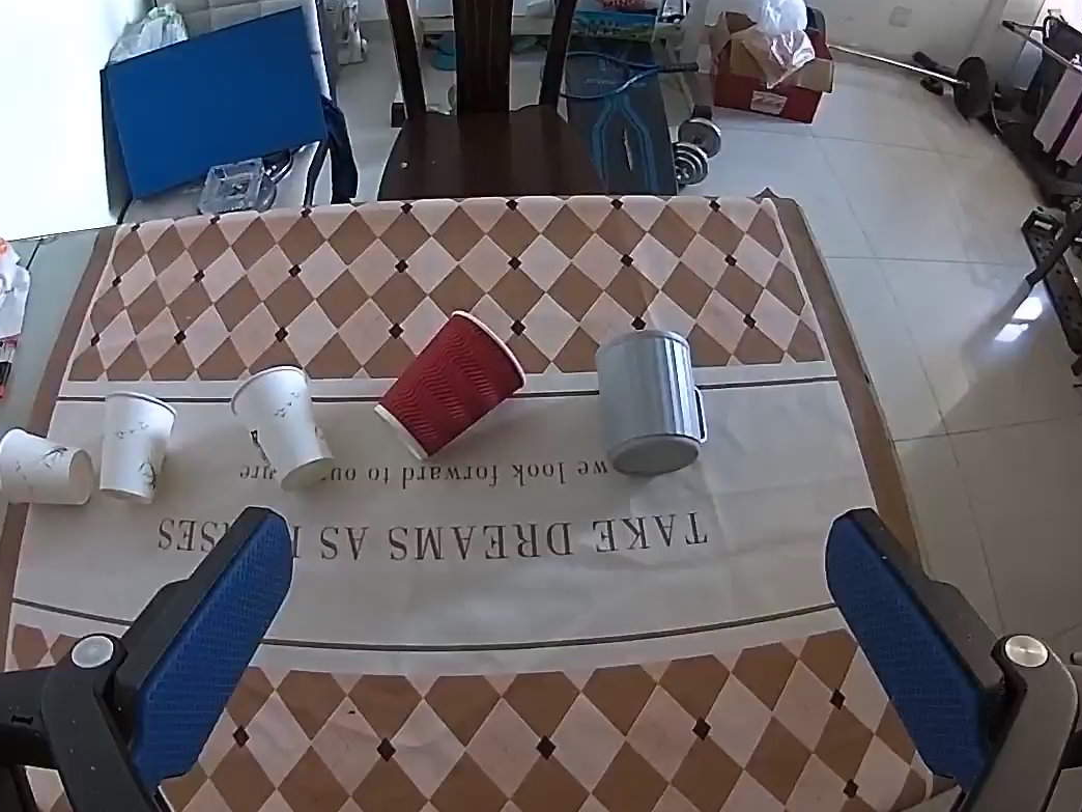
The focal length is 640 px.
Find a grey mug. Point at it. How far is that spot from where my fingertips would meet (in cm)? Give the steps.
Where the fingertips would meet: at (563, 507), depth ≈ 12.9 cm
Grey mug: at (650, 417), depth ≈ 50.5 cm
Forward = object depth - fingertip depth = 50.5 - 12.9 = 37.6 cm
Right of the fingertips ≈ 7.2 cm
Down from the fingertips ≈ 3.3 cm
Total distance = sqrt(forward^2 + right^2 + down^2) = sqrt(37.6^2 + 7.2^2 + 3.3^2) = 38.4 cm
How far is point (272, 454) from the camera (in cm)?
48.9
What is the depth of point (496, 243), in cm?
70.7
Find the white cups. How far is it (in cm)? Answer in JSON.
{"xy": [44, 467], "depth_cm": 44.5}
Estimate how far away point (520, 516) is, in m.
0.527
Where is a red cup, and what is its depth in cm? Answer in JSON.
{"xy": [451, 399], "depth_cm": 51.8}
